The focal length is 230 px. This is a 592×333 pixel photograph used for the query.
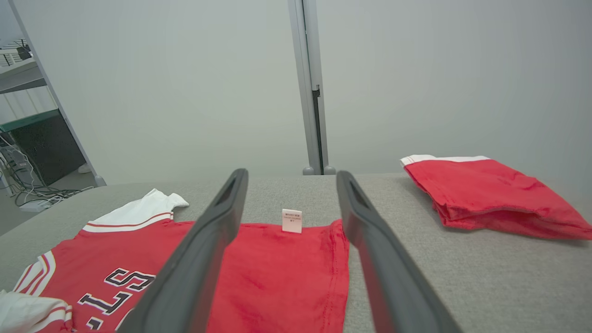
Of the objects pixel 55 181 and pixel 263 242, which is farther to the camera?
pixel 55 181

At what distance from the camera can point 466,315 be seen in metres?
0.18

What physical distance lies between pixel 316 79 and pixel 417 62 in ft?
0.88

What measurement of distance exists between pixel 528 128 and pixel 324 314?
29.72 inches

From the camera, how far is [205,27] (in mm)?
644

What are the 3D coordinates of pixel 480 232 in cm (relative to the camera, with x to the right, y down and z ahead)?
(22.2, 8.3, 25.9)

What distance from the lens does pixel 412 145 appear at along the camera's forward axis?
2.197 feet

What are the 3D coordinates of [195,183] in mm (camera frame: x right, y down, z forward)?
(-226, 48, 515)

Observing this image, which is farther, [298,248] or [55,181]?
[55,181]

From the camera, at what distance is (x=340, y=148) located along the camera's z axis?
2.374ft

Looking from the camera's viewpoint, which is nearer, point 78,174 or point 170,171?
point 170,171

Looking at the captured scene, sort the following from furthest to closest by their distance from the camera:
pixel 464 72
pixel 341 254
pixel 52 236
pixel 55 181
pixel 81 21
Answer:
pixel 55 181 → pixel 81 21 → pixel 464 72 → pixel 52 236 → pixel 341 254

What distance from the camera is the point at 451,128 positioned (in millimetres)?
626

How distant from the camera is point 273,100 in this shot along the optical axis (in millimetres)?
698

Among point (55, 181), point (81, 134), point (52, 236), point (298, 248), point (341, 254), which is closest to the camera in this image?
point (341, 254)

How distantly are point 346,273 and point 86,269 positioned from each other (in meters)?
0.34

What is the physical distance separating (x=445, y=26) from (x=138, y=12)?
85.7 cm

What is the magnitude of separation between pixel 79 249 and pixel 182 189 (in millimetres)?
192

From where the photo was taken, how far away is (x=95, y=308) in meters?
0.23

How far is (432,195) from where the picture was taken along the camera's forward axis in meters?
0.29

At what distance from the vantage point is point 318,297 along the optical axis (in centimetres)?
20.9

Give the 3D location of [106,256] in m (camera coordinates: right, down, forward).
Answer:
(-0.261, 0.132, 0.304)

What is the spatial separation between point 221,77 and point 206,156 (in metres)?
0.29
